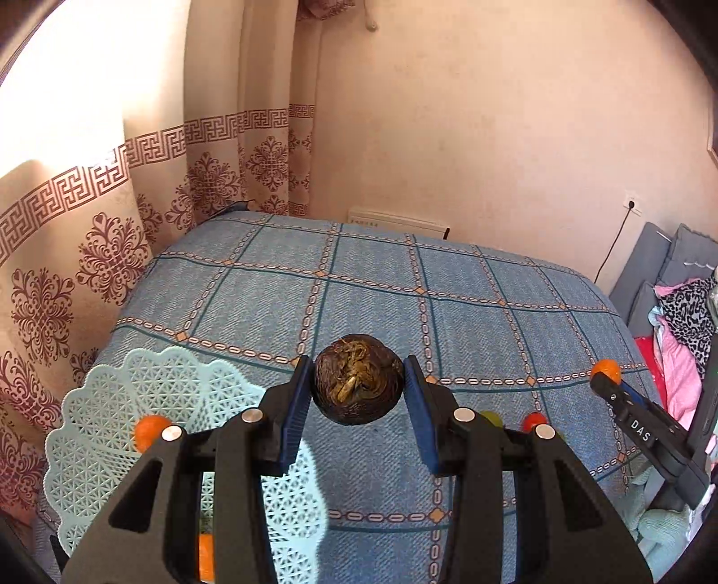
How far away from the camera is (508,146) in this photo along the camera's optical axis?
2.644 ft

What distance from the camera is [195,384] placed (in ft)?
0.581

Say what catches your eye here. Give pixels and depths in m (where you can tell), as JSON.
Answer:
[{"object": "blue checked bedspread", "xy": [448, 305], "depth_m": 0.329}, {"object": "pale green lattice basket", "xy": [134, 381], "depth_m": 0.159}, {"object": "dark brown round fruit", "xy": [358, 383], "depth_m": 0.098}, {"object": "red fruit", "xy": [531, 421], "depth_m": 0.198}, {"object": "patterned curtain", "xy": [111, 216]}, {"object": "small orange", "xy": [150, 429], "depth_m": 0.138}]

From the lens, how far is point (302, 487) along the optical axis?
13.5 centimetres

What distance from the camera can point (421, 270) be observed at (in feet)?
1.254

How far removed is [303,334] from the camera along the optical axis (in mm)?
269

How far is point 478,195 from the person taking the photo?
946mm

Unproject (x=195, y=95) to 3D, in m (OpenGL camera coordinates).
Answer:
(-0.280, 0.346, -0.326)

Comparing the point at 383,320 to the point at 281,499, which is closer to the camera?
the point at 281,499

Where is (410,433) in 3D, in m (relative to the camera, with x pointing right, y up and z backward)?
(0.046, -0.117, -0.209)

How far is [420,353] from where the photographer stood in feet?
0.893

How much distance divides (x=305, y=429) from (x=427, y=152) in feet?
3.189

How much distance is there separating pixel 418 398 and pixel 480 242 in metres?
1.130

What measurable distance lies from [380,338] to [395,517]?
0.175 meters

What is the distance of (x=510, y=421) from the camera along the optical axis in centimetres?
21.9

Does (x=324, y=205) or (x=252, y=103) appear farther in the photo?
(x=324, y=205)

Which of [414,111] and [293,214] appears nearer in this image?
[414,111]

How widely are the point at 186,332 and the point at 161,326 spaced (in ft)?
0.109
